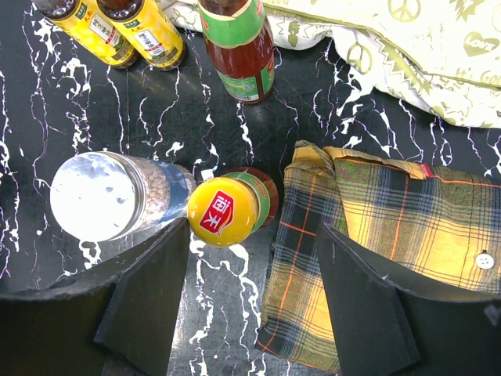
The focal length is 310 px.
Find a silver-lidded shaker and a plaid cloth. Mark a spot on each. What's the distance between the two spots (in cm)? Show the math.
Silver-lidded shaker: at (108, 195), depth ~ 18.7 cm
Plaid cloth: at (430, 218), depth ~ 26.8 cm
Offset in the image plane ~ 24.6 cm
Depth offset = 26.8 - 18.7 = 8.1 cm
Straight-line distance = sqrt(offset in the image plane**2 + depth offset**2) = sqrt(24.6**2 + 8.1**2) = 25.9 cm
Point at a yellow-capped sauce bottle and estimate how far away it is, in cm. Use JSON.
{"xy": [79, 17], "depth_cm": 24.4}
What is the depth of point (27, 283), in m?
0.356
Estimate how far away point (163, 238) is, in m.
0.117
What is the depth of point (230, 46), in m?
0.199
